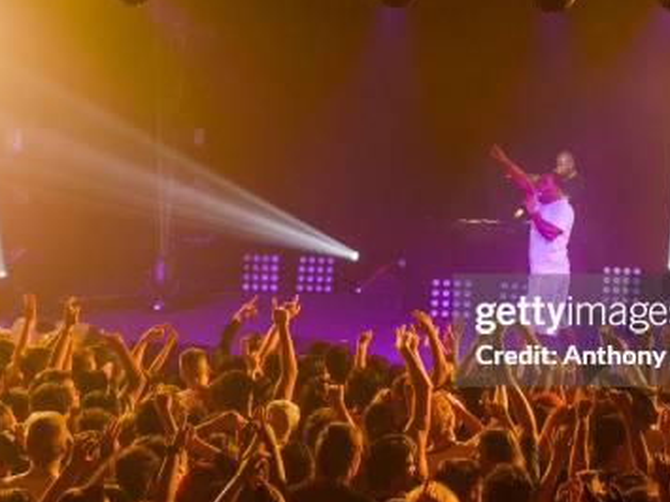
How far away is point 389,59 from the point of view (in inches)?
501

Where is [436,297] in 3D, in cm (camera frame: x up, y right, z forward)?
(-53, 117, 1170)

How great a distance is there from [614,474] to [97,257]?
32.0ft

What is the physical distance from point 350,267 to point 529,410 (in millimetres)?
8484

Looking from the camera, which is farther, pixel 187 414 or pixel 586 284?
pixel 586 284

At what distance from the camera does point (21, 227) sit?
12139 millimetres

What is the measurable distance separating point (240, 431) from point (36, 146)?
8938 mm

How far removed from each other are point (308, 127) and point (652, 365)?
7.49 m

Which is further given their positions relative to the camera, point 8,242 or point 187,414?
point 8,242

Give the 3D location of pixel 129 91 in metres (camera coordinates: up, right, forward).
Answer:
(1.96, -2.53, 12.53)

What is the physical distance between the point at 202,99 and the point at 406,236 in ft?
10.5

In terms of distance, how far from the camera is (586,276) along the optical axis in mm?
12099

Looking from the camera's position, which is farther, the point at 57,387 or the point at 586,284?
the point at 586,284

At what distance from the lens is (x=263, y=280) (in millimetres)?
12546

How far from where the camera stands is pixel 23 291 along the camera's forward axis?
11.7 metres

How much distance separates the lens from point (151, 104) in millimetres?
12607

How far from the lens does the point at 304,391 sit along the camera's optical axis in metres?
4.90

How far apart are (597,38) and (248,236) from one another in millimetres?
4883

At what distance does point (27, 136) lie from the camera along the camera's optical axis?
40.0 feet

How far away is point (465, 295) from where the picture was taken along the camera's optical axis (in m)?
11.6

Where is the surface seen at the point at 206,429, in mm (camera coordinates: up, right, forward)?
(-728, -524, 4228)
